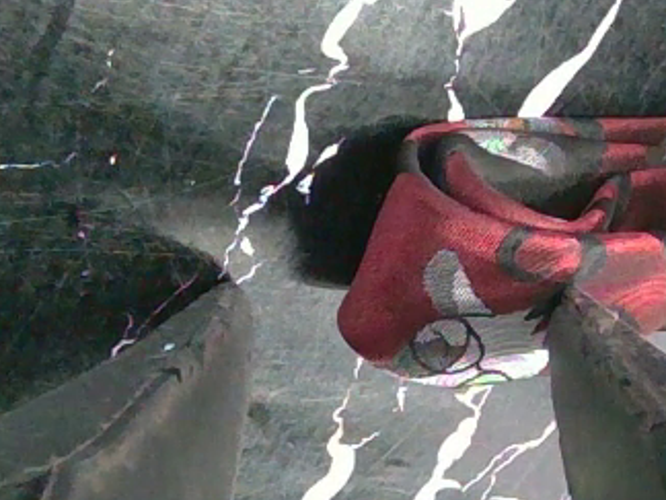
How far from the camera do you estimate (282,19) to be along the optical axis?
12.8 centimetres

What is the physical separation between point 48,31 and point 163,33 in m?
0.015

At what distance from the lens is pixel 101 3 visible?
4.52 inches

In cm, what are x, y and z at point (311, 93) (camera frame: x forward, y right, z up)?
(13.7, -0.3, 2.4)

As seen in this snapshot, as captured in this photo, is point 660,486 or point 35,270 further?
point 35,270

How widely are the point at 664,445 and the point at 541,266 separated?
5.6cm

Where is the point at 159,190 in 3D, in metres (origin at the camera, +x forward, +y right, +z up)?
(0.134, -0.025, 0.009)

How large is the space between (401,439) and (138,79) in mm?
107

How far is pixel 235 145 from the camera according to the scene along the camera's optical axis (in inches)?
5.35

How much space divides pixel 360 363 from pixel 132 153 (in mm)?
69

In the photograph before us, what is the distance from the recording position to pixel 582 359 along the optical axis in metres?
0.117

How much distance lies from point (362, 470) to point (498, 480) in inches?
1.92

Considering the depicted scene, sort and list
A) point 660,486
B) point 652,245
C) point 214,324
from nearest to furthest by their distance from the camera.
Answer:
point 660,486 → point 214,324 → point 652,245

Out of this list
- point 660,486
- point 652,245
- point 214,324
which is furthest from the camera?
point 652,245

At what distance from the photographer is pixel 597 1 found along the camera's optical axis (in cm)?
15.6

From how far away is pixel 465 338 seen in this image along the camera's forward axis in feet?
0.461

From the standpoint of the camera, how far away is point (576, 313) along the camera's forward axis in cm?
12.6

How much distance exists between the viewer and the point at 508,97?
0.518 feet

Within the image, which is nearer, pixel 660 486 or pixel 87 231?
pixel 660 486

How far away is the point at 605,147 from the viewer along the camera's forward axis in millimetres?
170

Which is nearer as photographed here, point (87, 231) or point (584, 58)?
point (87, 231)

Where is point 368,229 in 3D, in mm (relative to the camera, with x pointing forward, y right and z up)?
(159, 7, 4)

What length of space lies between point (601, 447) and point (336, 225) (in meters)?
0.063
